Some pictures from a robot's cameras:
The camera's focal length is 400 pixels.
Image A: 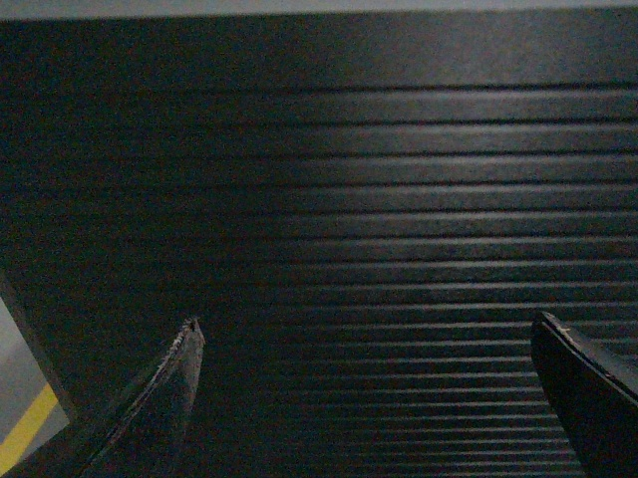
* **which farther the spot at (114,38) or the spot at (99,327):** the spot at (99,327)
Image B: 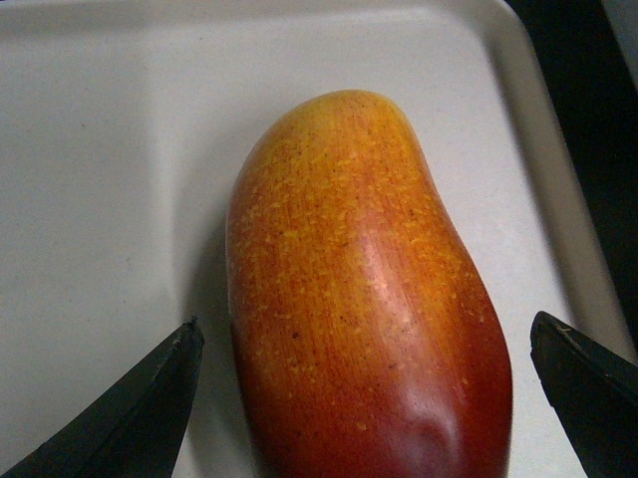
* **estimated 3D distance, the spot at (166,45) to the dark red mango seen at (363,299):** 120 mm
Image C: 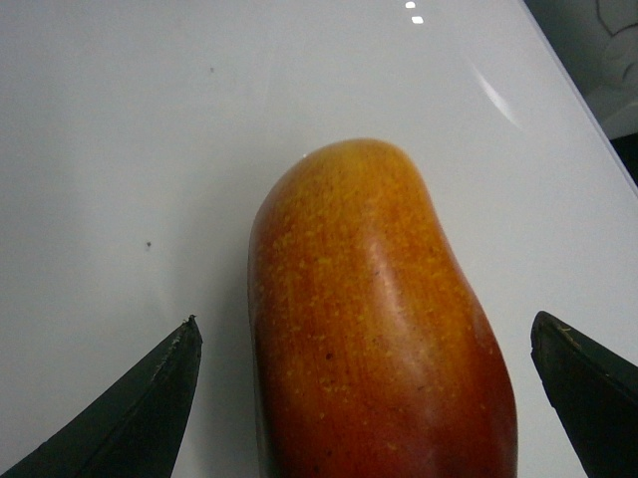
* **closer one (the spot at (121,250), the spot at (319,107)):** the spot at (121,250)
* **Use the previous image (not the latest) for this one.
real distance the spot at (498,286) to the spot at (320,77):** 96 mm
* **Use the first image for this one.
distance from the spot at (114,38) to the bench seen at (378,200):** 200 mm
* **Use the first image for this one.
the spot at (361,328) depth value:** 361 mm
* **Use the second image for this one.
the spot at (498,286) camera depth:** 137 mm
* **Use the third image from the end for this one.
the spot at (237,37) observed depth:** 244 mm
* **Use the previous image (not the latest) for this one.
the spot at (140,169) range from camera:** 130 mm
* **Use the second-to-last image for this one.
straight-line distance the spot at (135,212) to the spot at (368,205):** 84 mm
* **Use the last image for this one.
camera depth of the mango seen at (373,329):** 77 mm
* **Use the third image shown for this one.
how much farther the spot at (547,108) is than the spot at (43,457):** 154 mm
